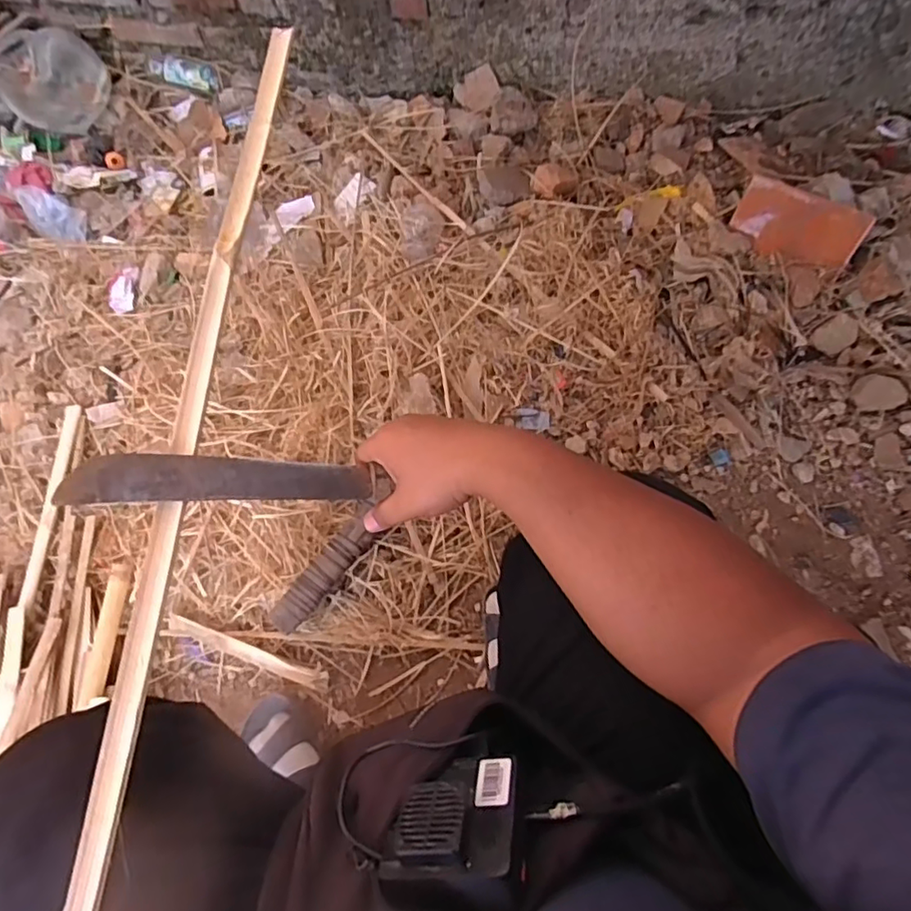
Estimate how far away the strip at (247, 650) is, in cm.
80.4
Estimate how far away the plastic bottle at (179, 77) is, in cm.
122.6
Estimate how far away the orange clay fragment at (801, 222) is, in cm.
97.5
